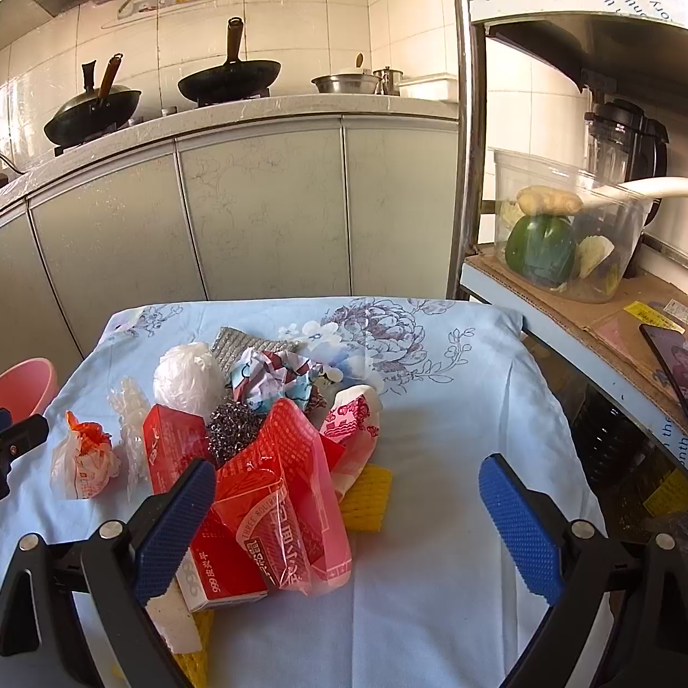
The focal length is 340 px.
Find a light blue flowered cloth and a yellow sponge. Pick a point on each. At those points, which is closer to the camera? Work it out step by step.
Light blue flowered cloth: pixel (436, 615), depth ≈ 14.6 cm
Yellow sponge: pixel (362, 505), depth ≈ 18.9 cm
Comparison: 14.6 < 18.9
Answer: light blue flowered cloth
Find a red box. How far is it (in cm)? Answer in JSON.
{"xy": [216, 574], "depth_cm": 13.8}
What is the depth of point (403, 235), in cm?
93.1
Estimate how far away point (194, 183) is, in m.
0.63
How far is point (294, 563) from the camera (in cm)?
13.8
